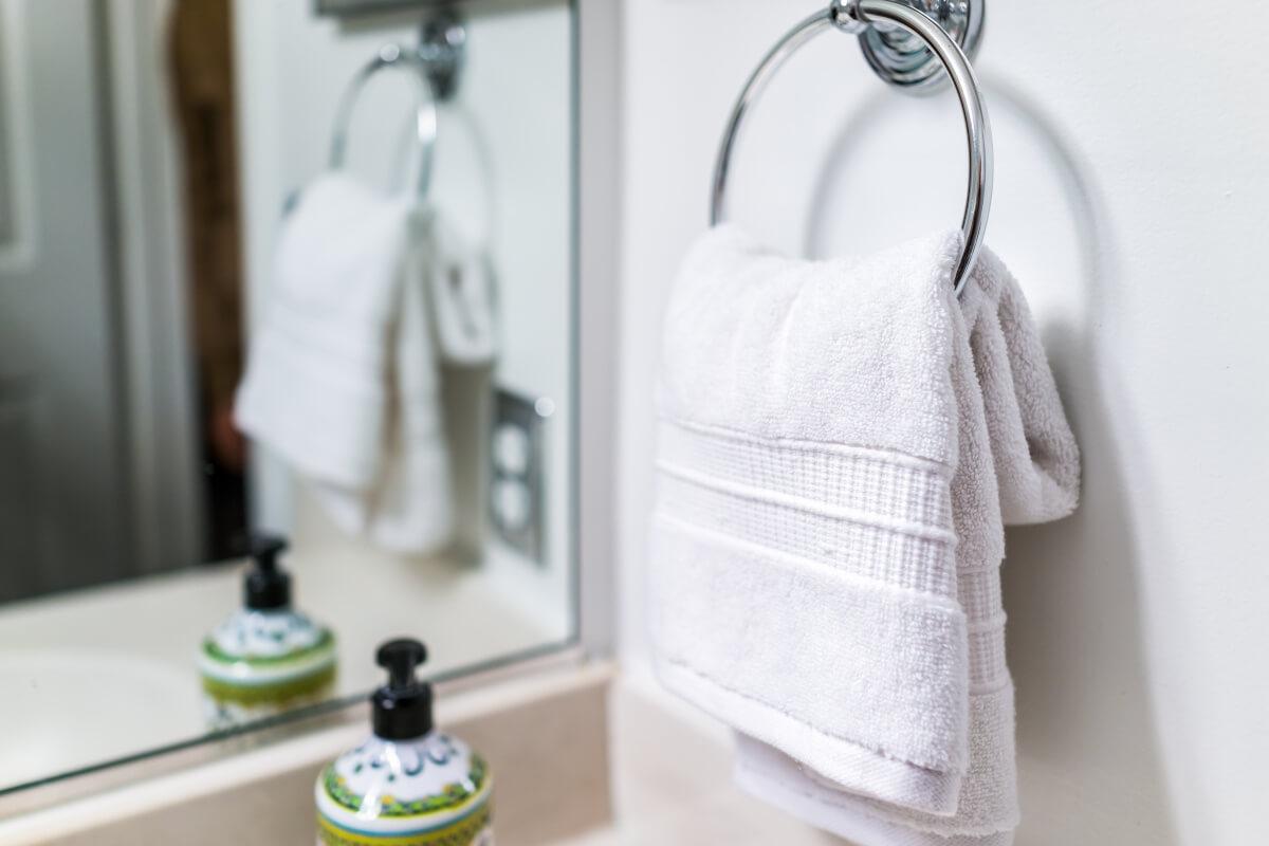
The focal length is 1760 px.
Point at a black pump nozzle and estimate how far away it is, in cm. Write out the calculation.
Pixel: (402, 693)
Opposite edges: (401, 739), (402, 638)
Apparent size = √((402 − 401)² + (739 − 638)²) = 101 px
Actual size ≈ 4.6 cm
Depth = focal length × actual size / apparent size = 1760 × 4.6 / 101 = 80.2 cm
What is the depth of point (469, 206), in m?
1.012
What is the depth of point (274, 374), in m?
1.050
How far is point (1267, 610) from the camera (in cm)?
67.1
